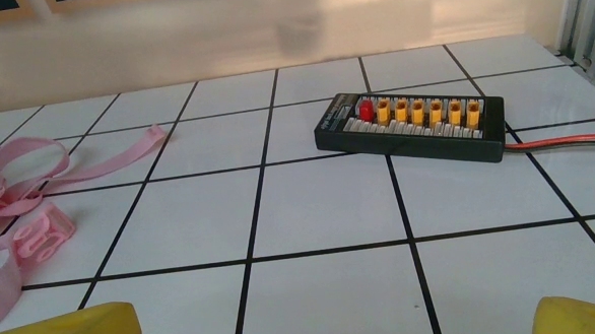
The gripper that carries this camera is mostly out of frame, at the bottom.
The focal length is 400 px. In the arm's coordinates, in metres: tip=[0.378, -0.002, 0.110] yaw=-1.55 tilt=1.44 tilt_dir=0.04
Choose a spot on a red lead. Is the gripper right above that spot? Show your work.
Red lead: at (580, 140)
Where the gripper would land: below the image
Error right in the image ≈ 0.163 m
Error up in the image ≈ 0.182 m
Image right, in the arm's axes = (cos(yaw), sin(yaw)) = (cos(-1.55), sin(-1.55)) = (0.021, -1.000)
Image up, in the arm's axes = (-sin(yaw), cos(yaw)) = (1.000, 0.021)
Move = error right × image right + error up × image up = 0.163 × (0.021, -1.000) + 0.182 × (1.000, 0.021) = (0.185, -0.159) m
Goal = tip + move = (0.378, -0.002) + (0.185, -0.159) = (0.563, -0.161) m
Distance to move = √(0.185² + (-0.159)²) = 0.244 m
Lined up (within 0.02 m)? 0.244 ≥ 0.02, so no
